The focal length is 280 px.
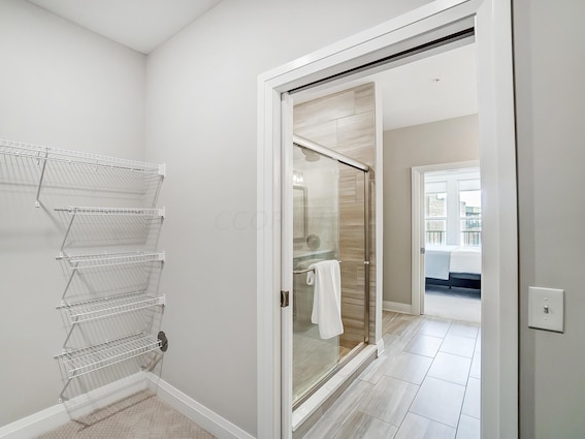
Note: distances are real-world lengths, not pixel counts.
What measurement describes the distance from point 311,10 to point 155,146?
1.40 metres

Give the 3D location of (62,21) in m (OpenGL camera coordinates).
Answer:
(-1.44, 1.24, -1.70)

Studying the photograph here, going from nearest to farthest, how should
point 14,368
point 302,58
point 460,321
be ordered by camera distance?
1. point 302,58
2. point 14,368
3. point 460,321

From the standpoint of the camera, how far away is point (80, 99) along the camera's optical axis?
5.84ft

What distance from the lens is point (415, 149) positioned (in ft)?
14.1

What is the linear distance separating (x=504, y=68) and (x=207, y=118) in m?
1.41

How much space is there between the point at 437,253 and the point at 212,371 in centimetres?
495

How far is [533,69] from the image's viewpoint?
0.84 m

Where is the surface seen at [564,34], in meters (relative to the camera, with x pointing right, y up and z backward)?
(0.74, 0.51, -0.81)

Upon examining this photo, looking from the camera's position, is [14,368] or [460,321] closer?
[14,368]

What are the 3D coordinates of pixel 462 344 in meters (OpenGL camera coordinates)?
(1.79, -1.32, -3.08)

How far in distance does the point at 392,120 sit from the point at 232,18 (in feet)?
10.1

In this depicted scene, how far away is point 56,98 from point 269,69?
137 cm

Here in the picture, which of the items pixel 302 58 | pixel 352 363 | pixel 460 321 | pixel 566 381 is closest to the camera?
pixel 566 381

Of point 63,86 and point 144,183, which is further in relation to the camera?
point 144,183

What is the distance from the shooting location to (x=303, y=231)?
2.15 m

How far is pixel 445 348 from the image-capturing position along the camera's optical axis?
297cm

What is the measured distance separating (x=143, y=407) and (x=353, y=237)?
2.22m

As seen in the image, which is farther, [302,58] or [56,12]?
[56,12]

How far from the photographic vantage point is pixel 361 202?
9.55 feet

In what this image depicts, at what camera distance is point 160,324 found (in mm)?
2016

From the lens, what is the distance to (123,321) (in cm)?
198

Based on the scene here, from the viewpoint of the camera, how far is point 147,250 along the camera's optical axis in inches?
82.4
